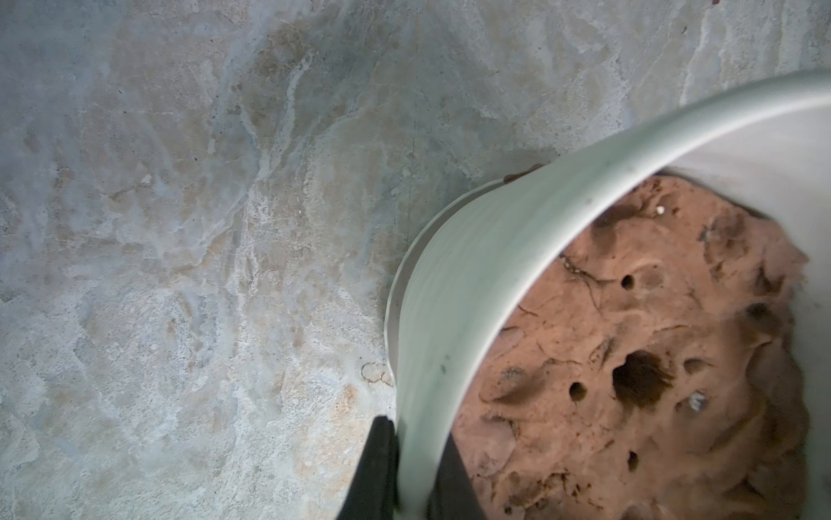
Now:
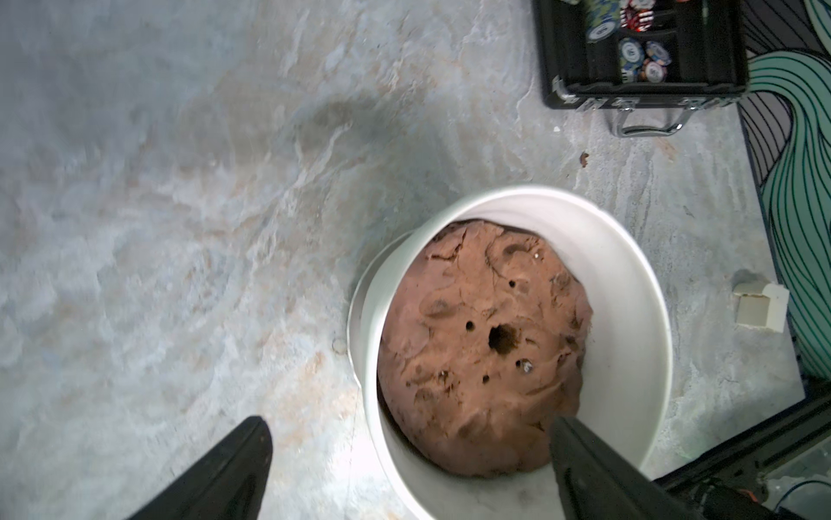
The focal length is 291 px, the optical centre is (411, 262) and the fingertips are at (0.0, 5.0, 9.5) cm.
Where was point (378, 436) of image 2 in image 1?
out of view
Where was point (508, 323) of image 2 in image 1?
[641, 349]
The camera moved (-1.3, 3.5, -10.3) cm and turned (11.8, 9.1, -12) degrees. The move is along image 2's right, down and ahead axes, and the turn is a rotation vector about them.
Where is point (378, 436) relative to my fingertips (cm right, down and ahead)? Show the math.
In image 1: out of view, so can't triangulate
Estimated depth ≈ 15.2 cm
Right of the camera ≈ -1.7 cm
Down from the camera ≈ 8.5 cm
From the fingertips = (right, down, depth) - fingertips = (-1.7, 8.5, 15.2) - (0.0, 5.0, 9.5) = (-1.7, 3.5, 5.7) cm
Is that point where the fingertips would close? no
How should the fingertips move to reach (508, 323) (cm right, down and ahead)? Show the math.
In image 1: (641, 349)
Lens distortion: small
With the camera's turn undone = (641, 349) rotated by (-11.8, -9.1, 12) degrees = (564, 449)
Disparity in y = 449 - 323 = 126 px
Pixels from centre = 449 - 262 = 187 px
Depth = (focal length · move down - pixels from centre · move ahead) / disparity = (291 · 3.5 - 187 · (-10.3)) / 126 = (1018.5 - (-1926.1)) / 126 = 2944.6 / 126 = 23.4 cm
Right of the camera ≈ 7.8 cm
Down from the camera ≈ 4.6 cm
From the fingertips = (right, down, depth) - fingertips = (7.8, 4.6, 23.4) - (0.0, 5.0, 9.5) = (7.8, -0.4, 13.9) cm
Is that point where the fingertips would close? no
